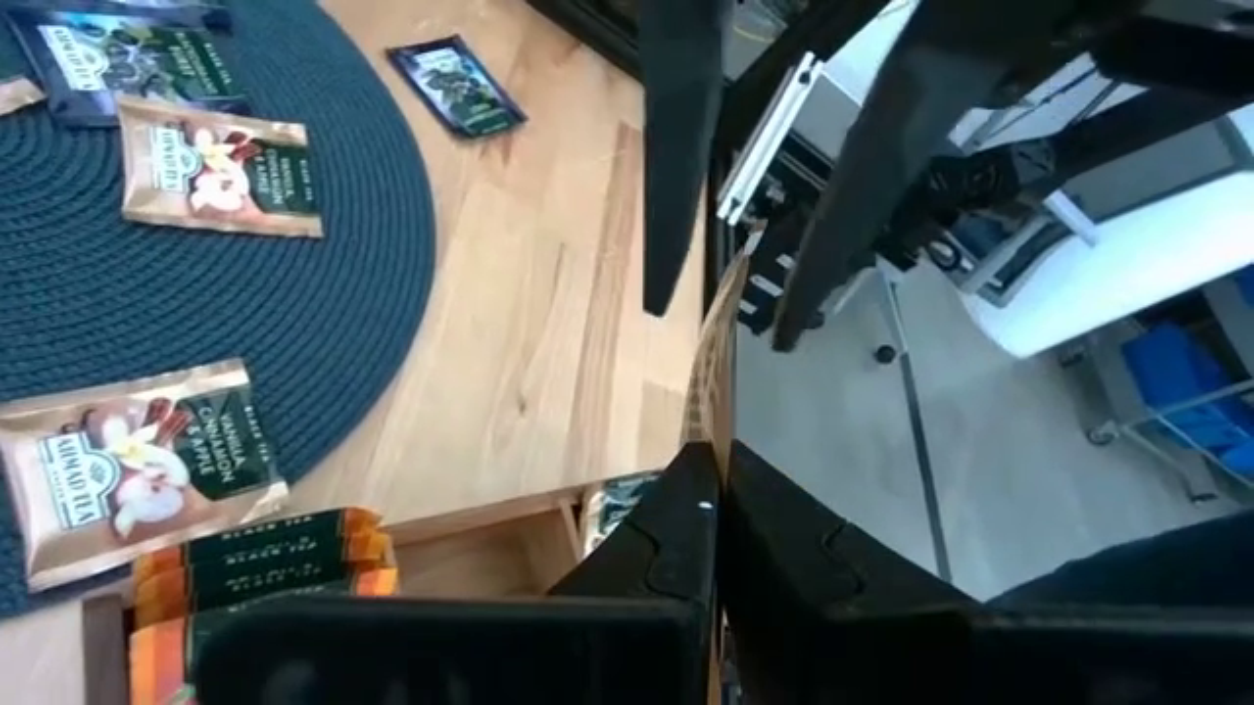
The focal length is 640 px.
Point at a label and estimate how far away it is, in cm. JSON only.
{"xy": [81, 469], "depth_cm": 22.0}
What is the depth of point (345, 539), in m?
0.200
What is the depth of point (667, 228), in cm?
12.1
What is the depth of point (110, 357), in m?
0.242
